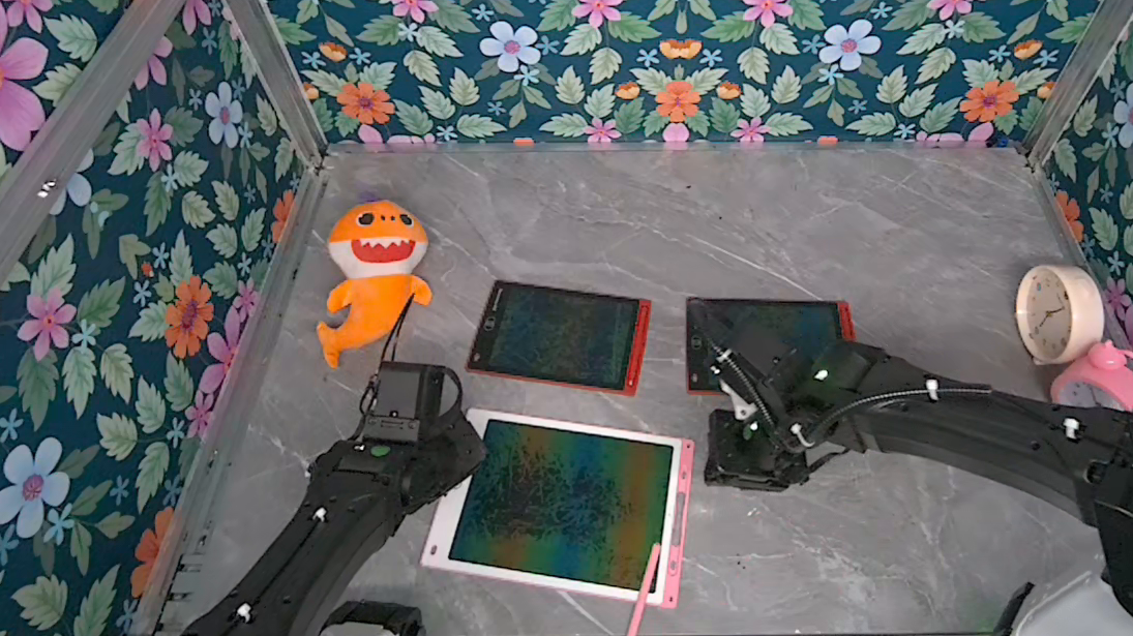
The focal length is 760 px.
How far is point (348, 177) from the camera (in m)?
1.212
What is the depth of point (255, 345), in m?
1.062
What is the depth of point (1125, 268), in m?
1.066
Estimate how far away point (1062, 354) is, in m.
0.922
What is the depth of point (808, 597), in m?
0.812
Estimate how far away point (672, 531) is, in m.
0.848
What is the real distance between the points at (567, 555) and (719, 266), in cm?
44.0
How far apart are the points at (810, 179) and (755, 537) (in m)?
0.556
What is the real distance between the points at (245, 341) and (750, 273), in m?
0.719
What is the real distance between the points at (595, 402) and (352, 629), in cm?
38.3
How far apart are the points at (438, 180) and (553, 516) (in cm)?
57.0
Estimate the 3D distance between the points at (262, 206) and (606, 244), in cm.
51.9
